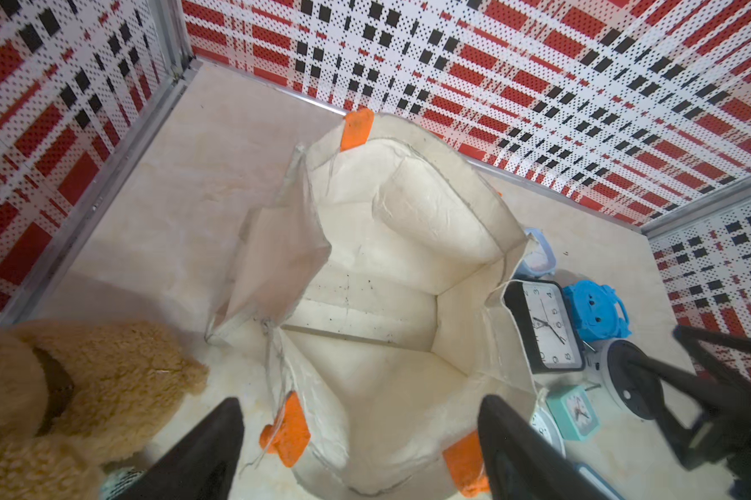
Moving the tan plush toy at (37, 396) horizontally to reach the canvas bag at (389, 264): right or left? right
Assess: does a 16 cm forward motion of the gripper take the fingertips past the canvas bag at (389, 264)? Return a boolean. false
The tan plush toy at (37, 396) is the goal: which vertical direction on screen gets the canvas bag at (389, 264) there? down
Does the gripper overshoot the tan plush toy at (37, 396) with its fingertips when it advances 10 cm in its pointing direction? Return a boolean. true
